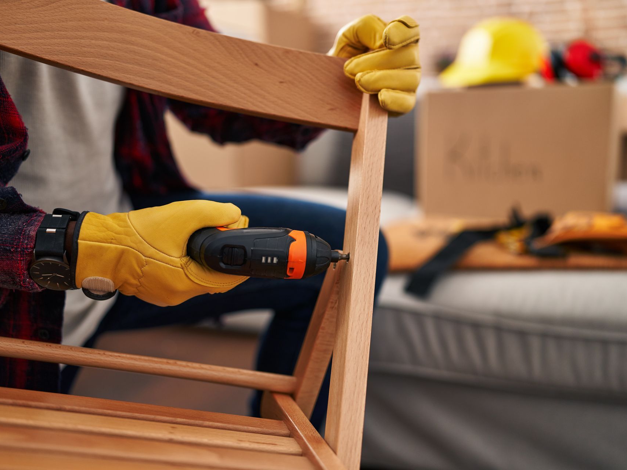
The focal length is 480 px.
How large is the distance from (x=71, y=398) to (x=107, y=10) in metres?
0.31

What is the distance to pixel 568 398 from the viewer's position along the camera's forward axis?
78 centimetres

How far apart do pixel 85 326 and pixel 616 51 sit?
2094mm

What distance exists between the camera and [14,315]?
470 millimetres

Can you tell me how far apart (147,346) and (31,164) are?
3.00 ft

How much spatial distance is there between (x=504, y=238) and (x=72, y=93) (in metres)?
0.82

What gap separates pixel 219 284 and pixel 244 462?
0.44 ft

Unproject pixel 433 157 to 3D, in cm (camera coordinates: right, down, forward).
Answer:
(31, -20, 126)

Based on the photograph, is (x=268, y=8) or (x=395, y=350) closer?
(x=395, y=350)

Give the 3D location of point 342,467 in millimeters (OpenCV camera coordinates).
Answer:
(21, 171, 351)

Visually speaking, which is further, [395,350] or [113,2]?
[395,350]

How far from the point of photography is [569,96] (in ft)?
3.76

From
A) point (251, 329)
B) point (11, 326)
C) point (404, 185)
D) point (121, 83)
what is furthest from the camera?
point (404, 185)

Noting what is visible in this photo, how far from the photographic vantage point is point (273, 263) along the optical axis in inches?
14.2

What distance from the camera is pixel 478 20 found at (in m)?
2.08

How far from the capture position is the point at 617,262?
0.86 m

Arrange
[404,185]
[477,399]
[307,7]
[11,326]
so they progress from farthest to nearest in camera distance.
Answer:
[307,7] → [404,185] → [477,399] → [11,326]

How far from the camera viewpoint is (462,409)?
83 cm

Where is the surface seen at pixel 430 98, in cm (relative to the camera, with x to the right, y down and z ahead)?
(30, -35, 122)

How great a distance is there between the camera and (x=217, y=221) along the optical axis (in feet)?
1.24

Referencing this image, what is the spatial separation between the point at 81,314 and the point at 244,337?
2.35ft

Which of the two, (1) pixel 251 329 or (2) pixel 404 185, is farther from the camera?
(2) pixel 404 185

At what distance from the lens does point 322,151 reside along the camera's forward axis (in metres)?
1.86
